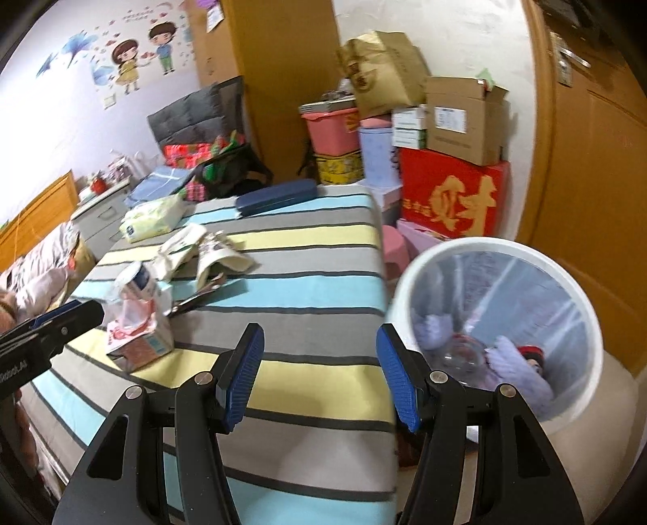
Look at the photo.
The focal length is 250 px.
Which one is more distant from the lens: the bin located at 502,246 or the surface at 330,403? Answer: The bin located at 502,246 lies farther out.
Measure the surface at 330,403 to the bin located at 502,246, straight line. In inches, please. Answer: About 10.4 inches.
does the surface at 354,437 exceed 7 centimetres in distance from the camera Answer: Yes.
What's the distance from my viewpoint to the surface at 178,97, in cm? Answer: Around 116.3 centimetres.
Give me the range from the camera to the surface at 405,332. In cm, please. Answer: Approximately 18.2 centimetres.
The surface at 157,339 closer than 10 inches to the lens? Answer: Yes.
